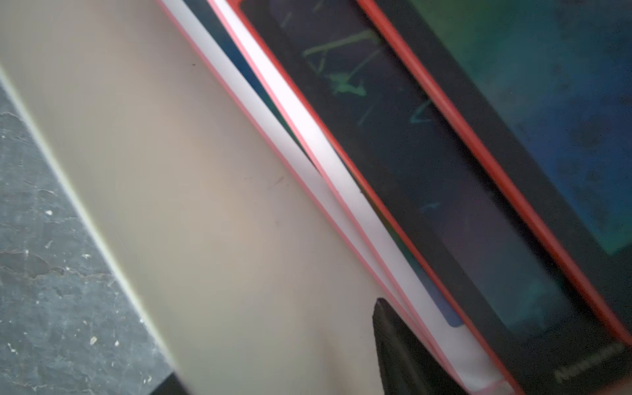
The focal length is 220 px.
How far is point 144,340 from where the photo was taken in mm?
149

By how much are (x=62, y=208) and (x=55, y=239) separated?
2.2 centimetres

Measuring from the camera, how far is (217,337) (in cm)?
7.3

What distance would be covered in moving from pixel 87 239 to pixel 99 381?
0.306 ft

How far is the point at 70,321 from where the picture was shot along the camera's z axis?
0.157 meters

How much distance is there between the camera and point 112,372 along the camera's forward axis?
0.153 meters

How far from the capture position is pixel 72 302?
0.156 meters

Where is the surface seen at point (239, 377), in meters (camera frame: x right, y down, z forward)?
(-0.033, 0.078, 0.100)

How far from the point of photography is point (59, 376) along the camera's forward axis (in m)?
0.160

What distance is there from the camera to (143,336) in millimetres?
149

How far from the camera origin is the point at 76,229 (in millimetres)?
153

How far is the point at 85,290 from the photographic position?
0.503 feet

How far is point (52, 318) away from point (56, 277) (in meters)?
0.029

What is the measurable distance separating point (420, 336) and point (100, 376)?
215 millimetres

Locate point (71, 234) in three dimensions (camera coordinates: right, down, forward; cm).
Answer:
(-16.7, 2.7, 15.4)

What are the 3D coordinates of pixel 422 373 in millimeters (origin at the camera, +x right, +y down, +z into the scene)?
(30, 45, 59)
